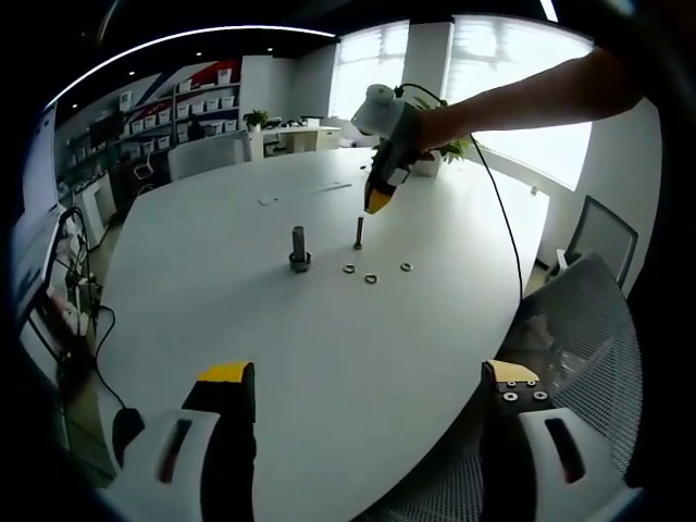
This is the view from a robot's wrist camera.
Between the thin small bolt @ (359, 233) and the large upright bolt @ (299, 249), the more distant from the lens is the thin small bolt.
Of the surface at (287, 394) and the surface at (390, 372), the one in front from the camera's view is the surface at (287, 394).
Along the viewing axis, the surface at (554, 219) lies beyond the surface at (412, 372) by 1.520 metres.
